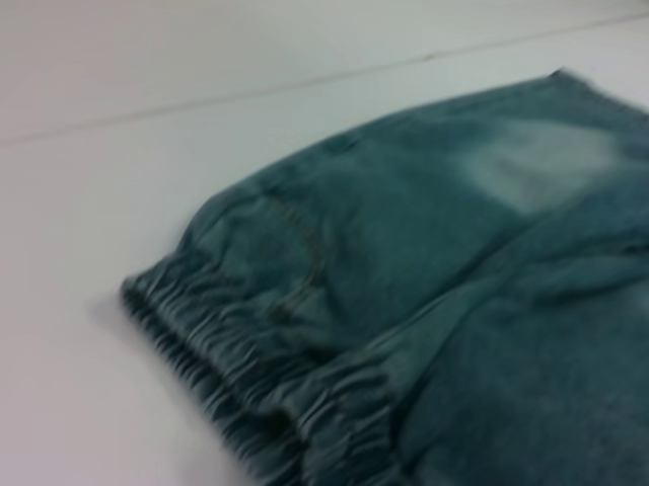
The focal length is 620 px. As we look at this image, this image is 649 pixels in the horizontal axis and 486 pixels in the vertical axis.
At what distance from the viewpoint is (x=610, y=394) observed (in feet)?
0.95

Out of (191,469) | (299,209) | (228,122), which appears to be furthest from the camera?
(228,122)

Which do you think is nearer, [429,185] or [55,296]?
[55,296]

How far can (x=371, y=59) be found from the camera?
1.925ft

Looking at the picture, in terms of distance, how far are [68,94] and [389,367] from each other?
326 millimetres

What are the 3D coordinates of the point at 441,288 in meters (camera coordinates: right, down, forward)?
(0.068, 0.023, 0.338)

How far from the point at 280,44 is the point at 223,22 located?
0.07 m

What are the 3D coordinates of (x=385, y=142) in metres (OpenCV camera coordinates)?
(0.050, -0.076, 0.452)

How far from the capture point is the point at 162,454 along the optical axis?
0.817 ft

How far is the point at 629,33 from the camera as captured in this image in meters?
0.75

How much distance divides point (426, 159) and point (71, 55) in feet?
0.99

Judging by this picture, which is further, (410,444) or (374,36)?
(374,36)

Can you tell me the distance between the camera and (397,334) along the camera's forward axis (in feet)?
1.00

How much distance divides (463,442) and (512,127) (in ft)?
1.04

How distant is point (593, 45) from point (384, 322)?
0.55 m

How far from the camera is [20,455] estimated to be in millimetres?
241

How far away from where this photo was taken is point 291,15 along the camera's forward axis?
25.48 inches

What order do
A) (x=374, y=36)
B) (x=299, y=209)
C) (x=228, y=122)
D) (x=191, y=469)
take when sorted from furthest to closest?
(x=374, y=36), (x=228, y=122), (x=299, y=209), (x=191, y=469)

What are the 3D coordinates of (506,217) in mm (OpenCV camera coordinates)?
(122, -19, 400)

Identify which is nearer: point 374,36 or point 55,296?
point 55,296

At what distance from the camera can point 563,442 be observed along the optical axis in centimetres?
26.7

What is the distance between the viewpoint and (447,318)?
317mm

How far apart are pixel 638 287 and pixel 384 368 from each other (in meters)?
0.17
